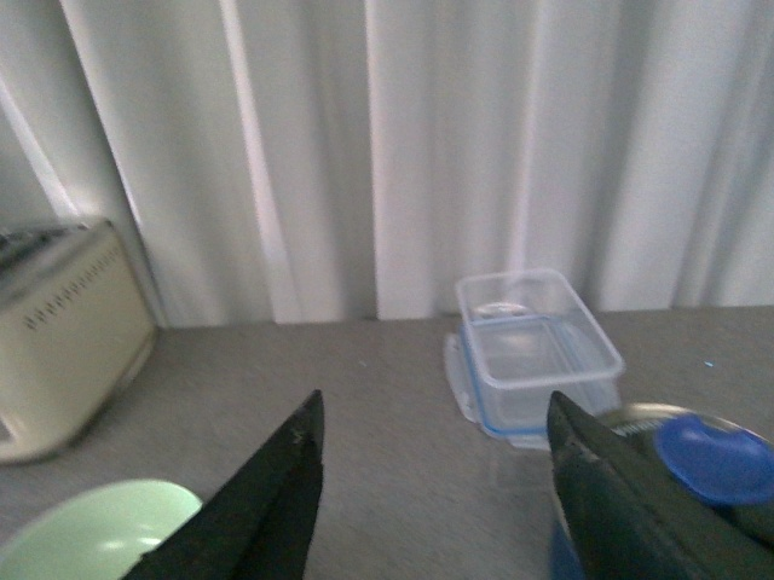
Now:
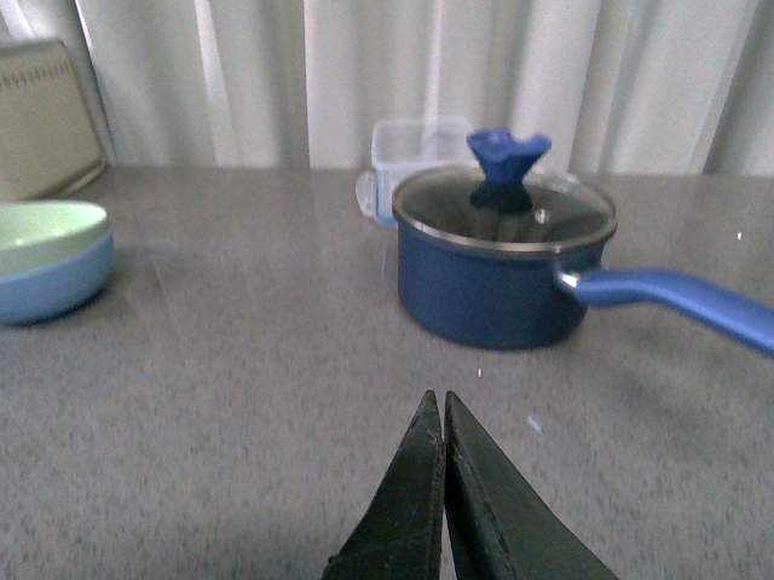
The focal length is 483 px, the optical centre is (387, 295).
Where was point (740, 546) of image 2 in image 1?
out of view
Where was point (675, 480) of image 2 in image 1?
out of view
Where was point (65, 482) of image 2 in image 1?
out of view
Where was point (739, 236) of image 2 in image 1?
out of view
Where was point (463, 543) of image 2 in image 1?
on the gripper
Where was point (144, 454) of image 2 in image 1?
out of view
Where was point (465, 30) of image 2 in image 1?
[554, 177]
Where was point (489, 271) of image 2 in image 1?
out of view
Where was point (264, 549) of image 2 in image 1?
out of view
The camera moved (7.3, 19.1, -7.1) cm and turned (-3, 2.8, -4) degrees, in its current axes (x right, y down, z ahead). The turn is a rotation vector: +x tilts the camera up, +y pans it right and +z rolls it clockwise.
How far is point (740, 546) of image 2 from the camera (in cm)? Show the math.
Match in image 1: out of view, so can't triangulate
Depth ≈ 22.4 cm
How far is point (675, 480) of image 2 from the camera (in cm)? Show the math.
Match in image 1: out of view, so can't triangulate
Depth ≈ 25.5 cm
